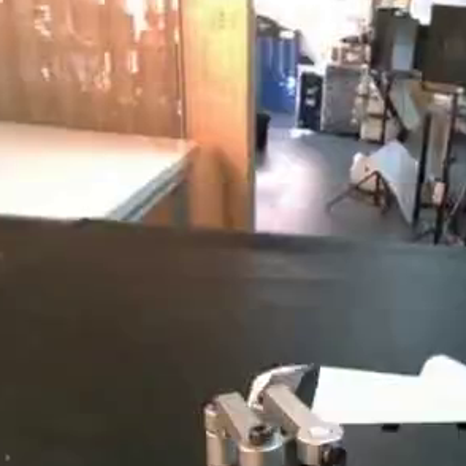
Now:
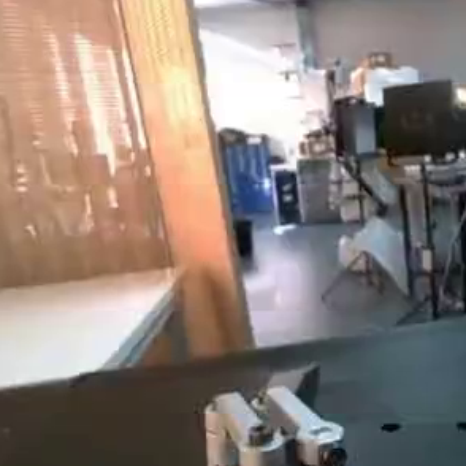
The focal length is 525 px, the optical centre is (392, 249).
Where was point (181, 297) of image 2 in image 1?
[190, 171]
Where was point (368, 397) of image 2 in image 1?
[365, 300]
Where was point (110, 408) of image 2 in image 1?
[105, 256]
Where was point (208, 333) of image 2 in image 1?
[211, 209]
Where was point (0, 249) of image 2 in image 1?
[14, 82]
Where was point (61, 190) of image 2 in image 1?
[82, 41]
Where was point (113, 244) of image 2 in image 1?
[128, 106]
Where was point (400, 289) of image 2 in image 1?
[404, 216]
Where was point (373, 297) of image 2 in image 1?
[376, 217]
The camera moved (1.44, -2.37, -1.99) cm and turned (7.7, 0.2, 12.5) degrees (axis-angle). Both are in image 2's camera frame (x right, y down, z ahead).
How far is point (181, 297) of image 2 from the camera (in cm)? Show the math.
Same point in image 1: (190, 171)
Lens distortion: small
Without the rotation = (190, 171) rotated by (-7.7, -0.2, -12.5) degrees = (185, 287)
Shift in y = 287 - 297 = -10 px
Pixels from centre = 287 - 249 = 38 px
Depth = (focal length * move down - pixels from centre * move ahead) / shift = (525 * (-2.37) - 38 * (-1.99)) / (-10) = (-1244.25 - (-75.62)) / (-10) = -1168.63 / (-10) = 116.9 cm
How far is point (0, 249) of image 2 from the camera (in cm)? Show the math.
Same point in image 1: (14, 82)
Lens distortion: too large to triangulate
Estimated depth: about 125.6 cm
